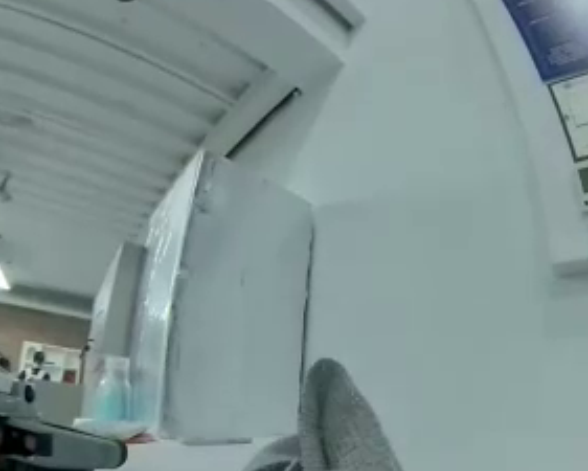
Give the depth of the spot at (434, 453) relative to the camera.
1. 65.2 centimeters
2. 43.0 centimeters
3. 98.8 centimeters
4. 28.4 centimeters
2. 43.0 centimeters
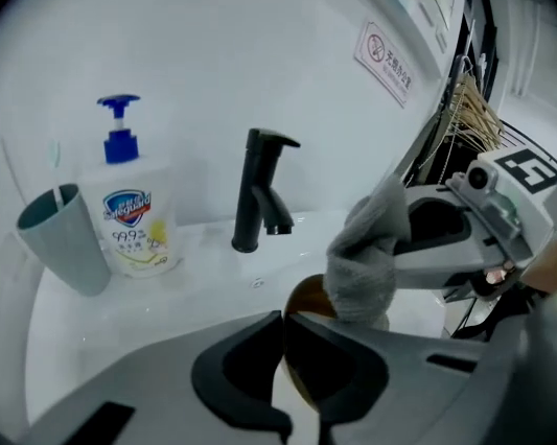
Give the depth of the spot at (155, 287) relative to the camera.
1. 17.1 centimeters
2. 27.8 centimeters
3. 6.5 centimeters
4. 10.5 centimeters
1. 17.1 centimeters
